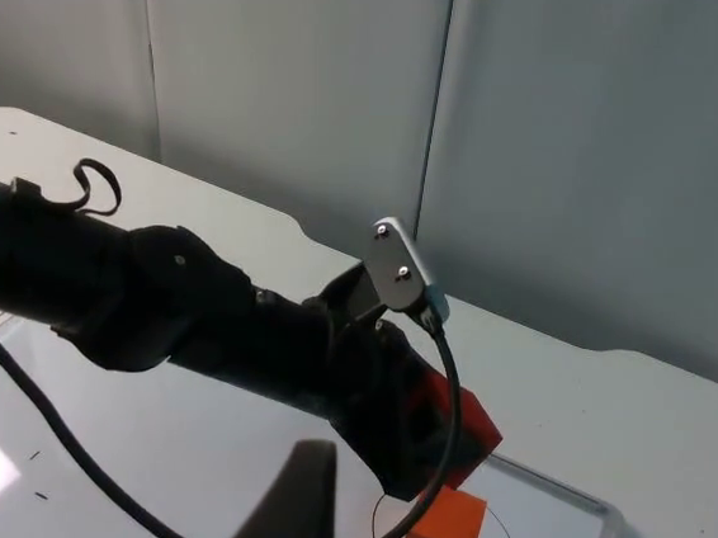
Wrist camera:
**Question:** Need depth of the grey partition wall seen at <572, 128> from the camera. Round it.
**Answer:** 75 centimetres

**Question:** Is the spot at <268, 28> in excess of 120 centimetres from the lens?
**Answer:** No

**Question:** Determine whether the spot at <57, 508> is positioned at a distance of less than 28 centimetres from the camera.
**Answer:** No

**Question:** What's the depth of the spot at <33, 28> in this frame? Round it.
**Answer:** 108 centimetres

